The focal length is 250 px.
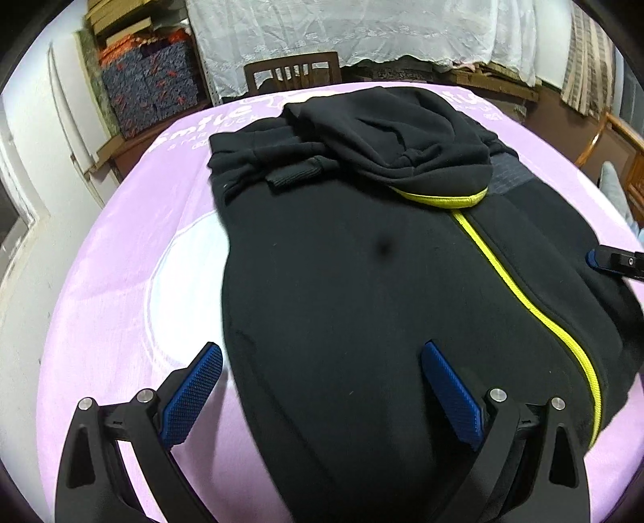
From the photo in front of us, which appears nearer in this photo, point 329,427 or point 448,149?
point 329,427

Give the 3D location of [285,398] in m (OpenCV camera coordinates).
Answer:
(-0.018, 0.060, 0.106)

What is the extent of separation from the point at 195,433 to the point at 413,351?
0.405 feet

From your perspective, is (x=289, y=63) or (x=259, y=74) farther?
(x=259, y=74)

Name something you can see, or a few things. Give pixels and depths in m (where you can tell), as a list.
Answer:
- white lace cloth (362, 28)
- yellow zip (517, 291): 0.130 m
- black hooded jacket (362, 281): 0.145 m
- pink-covered table (120, 281): 0.169 m
- wooden chair (293, 74): 0.677 m

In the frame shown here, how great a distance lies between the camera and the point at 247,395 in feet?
0.36

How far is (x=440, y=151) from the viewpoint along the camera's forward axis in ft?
0.56

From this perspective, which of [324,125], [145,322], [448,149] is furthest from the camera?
[324,125]

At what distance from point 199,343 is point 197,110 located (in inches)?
47.39

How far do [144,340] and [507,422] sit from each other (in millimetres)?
198

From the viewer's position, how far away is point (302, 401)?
0.10 m

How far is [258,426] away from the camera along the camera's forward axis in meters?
0.10

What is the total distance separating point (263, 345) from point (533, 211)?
0.852 ft

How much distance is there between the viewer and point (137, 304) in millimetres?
153

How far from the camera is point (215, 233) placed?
190 mm

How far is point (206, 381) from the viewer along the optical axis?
0.304 ft

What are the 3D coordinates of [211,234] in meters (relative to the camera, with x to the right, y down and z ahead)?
(-0.093, -0.032, 0.190)

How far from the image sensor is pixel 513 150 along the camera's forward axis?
0.23 m
